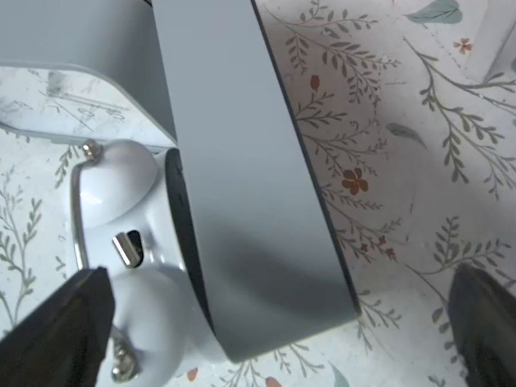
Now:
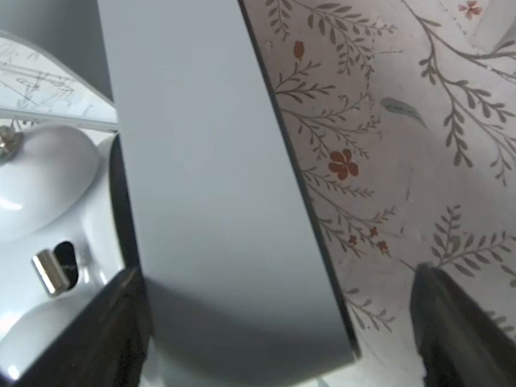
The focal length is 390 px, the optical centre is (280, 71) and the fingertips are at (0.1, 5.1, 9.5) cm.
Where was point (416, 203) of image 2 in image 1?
[419, 215]
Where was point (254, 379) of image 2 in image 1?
[279, 324]
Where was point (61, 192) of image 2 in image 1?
[131, 192]
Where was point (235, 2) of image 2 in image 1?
[262, 41]
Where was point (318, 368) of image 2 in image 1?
[331, 323]
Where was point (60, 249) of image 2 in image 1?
[131, 235]
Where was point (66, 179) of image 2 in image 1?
[134, 182]
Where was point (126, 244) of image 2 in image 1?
[183, 229]
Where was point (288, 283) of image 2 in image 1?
[307, 262]
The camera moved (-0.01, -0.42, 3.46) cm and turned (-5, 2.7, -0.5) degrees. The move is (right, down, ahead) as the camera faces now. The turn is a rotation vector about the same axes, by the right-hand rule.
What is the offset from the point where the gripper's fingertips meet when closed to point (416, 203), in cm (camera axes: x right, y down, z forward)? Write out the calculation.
In image 1: (419, 215)
Lens distortion: small, but non-square pixels can throw off triangulation
Estimated depth ~ 18.3 cm
Right of the camera ~ 6.4 cm
Down from the camera ~ 5.8 cm
From the fingertips = (right, down, depth) - fingertips = (6.4, 5.8, 18.3) - (0.1, 5.1, 9.5) = (6.3, 0.7, 8.8) cm
Between the fingers? no
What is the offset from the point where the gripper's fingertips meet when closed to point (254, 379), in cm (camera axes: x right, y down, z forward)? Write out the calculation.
In image 1: (279, 324)
Lens distortion: small
With the camera's turn undone = (279, 324) rotated by (5, -2.7, 0.5) degrees = (259, 278)
Shift in y = 278 - 379 = -101 px
Pixels from centre = 278 - 71 = 207 px
Depth = (focal length * move down - pixels from centre * move ahead) / shift = (390 * (-0.42) - 207 * 3.46) / (-101) = (-163.8 - 716.22) / (-101) = -880.02 / (-101) = 8.7 cm
Right of the camera ~ -0.6 cm
Down from the camera ~ 6.4 cm
From the fingertips = (right, down, depth) - fingertips = (-0.6, 6.4, 8.7) - (0.1, 5.1, 9.5) = (-0.7, 1.3, -0.8) cm
Between the fingers? yes
